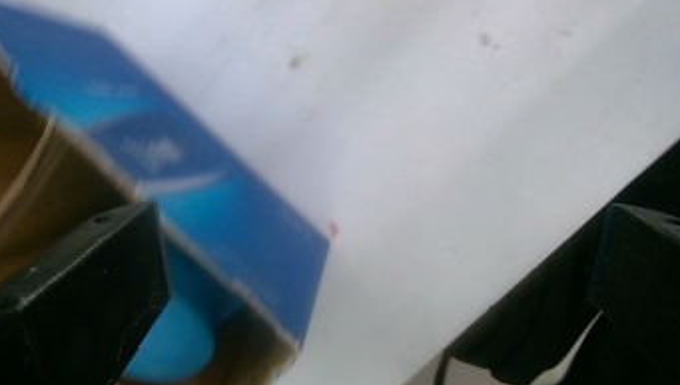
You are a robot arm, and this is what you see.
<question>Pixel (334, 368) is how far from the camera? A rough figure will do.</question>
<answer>39 centimetres.</answer>
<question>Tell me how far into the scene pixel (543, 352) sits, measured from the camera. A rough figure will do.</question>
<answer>47 centimetres.</answer>
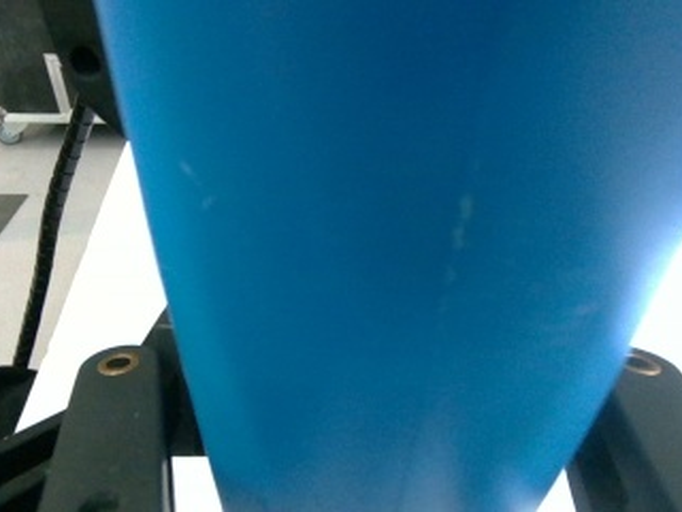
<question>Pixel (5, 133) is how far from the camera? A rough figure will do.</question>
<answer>168 centimetres.</answer>
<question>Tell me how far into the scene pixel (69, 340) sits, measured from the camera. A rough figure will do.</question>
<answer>22 centimetres.</answer>
